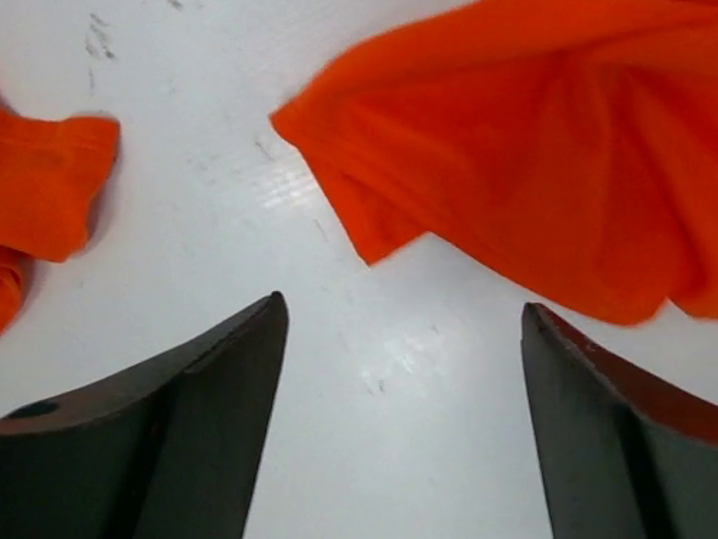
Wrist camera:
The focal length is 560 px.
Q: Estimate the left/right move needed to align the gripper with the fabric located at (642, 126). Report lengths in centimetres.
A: Right by 11.8 centimetres.
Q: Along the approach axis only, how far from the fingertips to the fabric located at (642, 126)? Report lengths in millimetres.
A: 154 millimetres.
